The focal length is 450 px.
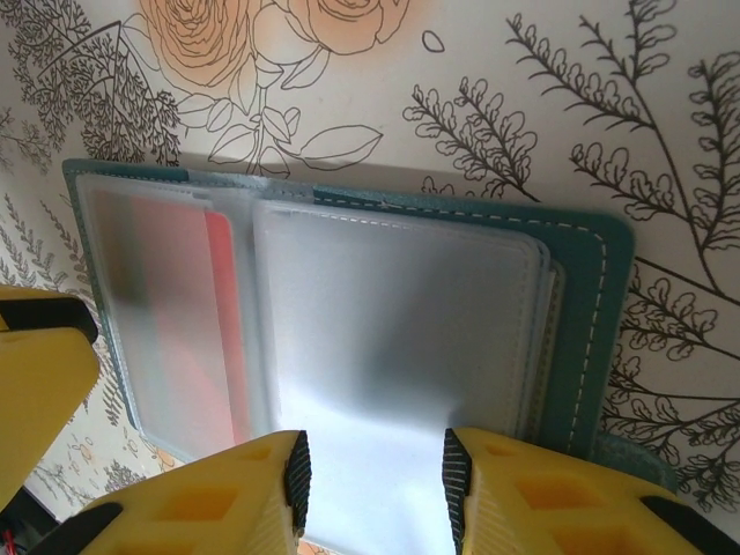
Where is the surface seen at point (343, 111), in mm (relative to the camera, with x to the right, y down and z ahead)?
(-6, -33, 89)

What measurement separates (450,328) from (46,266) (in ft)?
0.582

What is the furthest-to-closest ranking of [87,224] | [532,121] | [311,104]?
1. [87,224]
2. [311,104]
3. [532,121]

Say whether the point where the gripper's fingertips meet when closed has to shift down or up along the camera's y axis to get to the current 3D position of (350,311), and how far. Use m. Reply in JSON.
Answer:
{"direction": "up", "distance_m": 0.028}

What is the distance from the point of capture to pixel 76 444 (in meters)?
0.232

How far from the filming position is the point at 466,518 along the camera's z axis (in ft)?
0.264

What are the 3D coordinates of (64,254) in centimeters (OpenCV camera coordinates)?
(-11.8, -0.8, 17.0)

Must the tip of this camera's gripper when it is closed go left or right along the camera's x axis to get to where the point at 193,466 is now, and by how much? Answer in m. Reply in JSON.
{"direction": "left", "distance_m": 0.030}

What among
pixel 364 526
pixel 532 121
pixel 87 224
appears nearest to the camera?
pixel 532 121

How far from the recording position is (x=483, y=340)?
8.3cm

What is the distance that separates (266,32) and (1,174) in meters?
0.150

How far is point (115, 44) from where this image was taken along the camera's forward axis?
11.7 centimetres

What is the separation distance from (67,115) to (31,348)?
7.9 cm

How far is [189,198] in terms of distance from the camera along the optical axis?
0.110 m

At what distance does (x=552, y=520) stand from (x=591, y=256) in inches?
1.56

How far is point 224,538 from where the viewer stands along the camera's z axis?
0.055 m

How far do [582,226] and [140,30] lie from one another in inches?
4.42

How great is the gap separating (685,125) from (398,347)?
6.0 cm

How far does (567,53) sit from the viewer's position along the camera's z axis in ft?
0.218

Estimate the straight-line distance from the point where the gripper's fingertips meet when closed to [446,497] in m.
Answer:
0.018

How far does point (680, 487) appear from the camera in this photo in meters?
0.078

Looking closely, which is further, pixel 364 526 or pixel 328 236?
pixel 364 526

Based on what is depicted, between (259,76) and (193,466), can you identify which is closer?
(193,466)

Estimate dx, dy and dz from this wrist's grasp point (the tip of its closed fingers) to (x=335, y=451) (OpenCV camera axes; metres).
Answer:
(-0.010, 0.008, 0.018)

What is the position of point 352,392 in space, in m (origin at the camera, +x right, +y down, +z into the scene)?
(-0.005, 0.026, 0.102)

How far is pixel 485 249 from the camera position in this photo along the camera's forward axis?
7.8 centimetres

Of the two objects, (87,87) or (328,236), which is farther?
(87,87)
